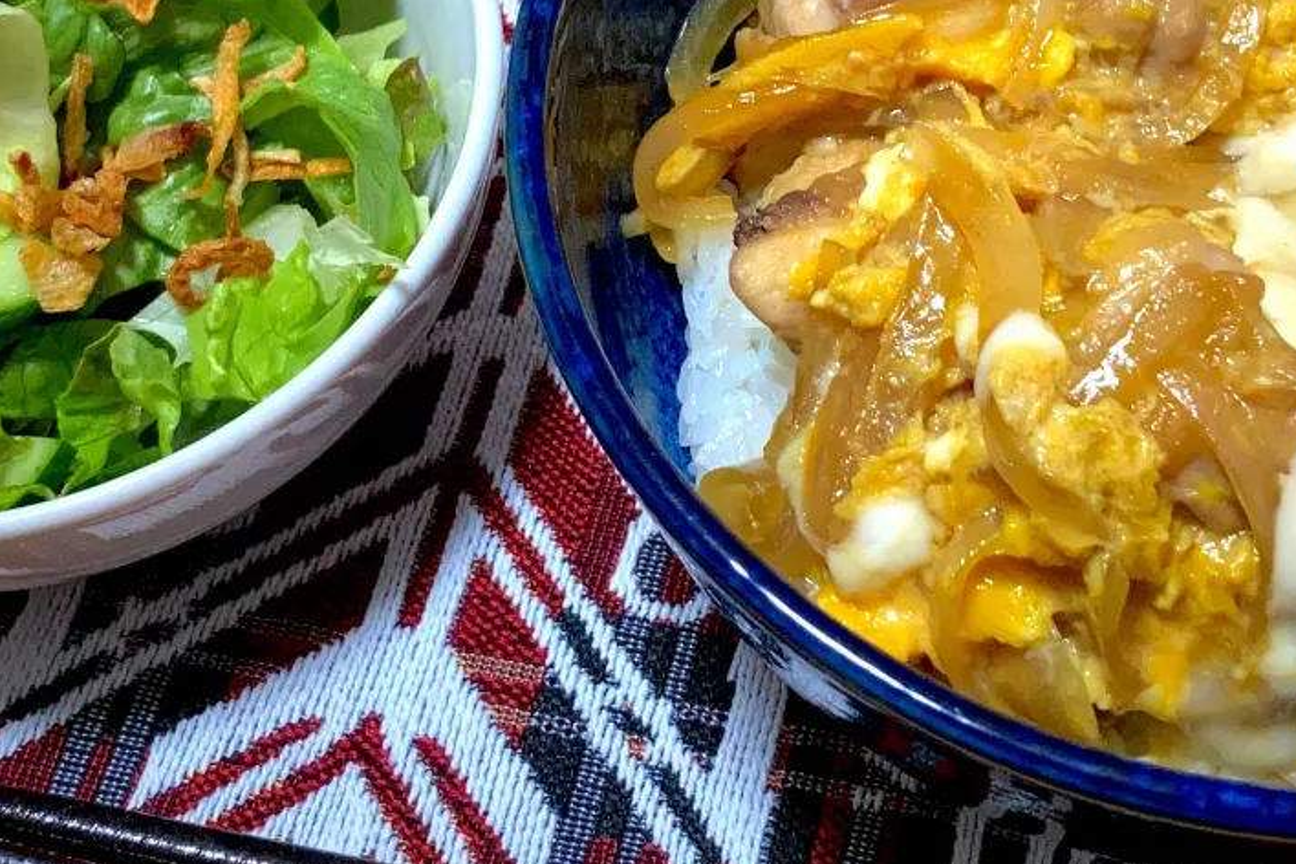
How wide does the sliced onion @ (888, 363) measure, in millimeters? about 13 mm
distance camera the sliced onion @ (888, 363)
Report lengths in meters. about 0.362 m
